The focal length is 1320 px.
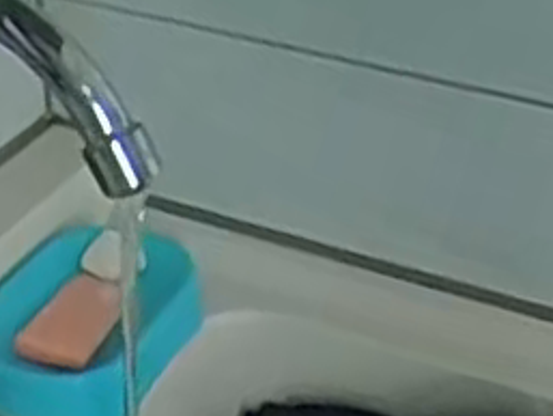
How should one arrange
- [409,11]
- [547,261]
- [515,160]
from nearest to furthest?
[409,11] < [515,160] < [547,261]

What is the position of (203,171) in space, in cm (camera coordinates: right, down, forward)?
(-5.0, -2.5, 90.3)

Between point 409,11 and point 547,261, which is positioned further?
point 547,261

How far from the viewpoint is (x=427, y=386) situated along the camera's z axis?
75.8cm

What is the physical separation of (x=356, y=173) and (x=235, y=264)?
0.10 meters

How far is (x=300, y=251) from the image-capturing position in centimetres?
81.3

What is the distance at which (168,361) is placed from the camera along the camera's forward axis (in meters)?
0.82

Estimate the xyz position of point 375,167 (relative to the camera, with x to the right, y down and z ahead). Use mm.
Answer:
(61, -25, 819)

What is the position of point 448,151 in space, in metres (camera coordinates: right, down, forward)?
(0.101, -0.033, 0.780)

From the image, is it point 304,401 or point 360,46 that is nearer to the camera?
point 360,46

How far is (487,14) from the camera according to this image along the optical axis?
1.889 ft

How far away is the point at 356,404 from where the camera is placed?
78.7 centimetres

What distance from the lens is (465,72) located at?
2.227ft

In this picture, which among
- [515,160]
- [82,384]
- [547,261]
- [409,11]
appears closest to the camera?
[409,11]

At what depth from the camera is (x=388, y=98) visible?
75.1cm

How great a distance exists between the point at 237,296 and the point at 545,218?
198 mm

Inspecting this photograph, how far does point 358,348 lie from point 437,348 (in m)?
0.06

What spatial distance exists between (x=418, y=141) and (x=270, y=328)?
0.14 m

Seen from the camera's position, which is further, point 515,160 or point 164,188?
point 164,188

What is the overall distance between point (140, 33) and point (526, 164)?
246 mm

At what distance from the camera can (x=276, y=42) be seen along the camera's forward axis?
74.2 centimetres

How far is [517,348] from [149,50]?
287 mm

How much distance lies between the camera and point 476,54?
2.116ft
